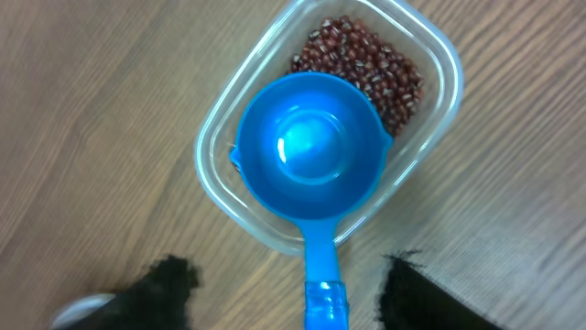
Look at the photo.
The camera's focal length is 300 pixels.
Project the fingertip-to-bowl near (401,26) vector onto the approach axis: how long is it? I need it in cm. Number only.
11.5
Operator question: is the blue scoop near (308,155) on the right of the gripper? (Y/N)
Y
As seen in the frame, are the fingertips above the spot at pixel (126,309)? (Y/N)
Y
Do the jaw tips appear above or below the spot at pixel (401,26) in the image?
below
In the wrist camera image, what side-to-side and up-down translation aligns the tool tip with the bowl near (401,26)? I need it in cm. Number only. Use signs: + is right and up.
6.3, 7.3
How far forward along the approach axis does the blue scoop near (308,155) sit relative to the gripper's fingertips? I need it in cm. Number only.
10.8
